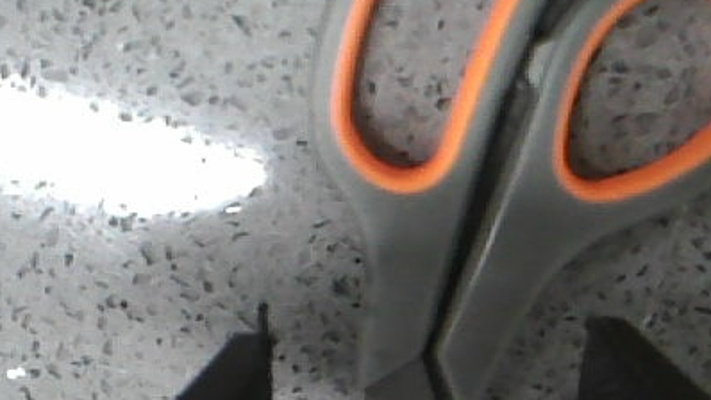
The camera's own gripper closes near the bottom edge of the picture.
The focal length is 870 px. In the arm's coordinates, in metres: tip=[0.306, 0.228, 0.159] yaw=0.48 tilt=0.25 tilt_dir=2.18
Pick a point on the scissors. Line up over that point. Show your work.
Scissors: pixel (442, 316)
Spot straight below the gripper: (439, 314)
Offset right in the picture ~ 0.000 m
Offset up in the picture ~ -0.001 m
Picture right, in the arm's axes = (cos(yaw), sin(yaw)) = (cos(0.48), sin(0.48)) = (0.887, 0.462)
Picture up, in the arm's axes = (-sin(yaw), cos(yaw)) = (-0.462, 0.887)
Move = offset right * picture right + offset up * picture up = 0.000 * (0.887, 0.462) + (-0.001) * (-0.462, 0.887) = (0.000, -0.001) m
Goal = tip + move = (0.306, 0.228) + (0.000, -0.001) = (0.306, 0.227) m
Distance to move = sqrt(0.000**2 + (-0.001)**2) = 0.001 m
Already lined up (within 0.02 m)? 0.001 < 0.02, so yes
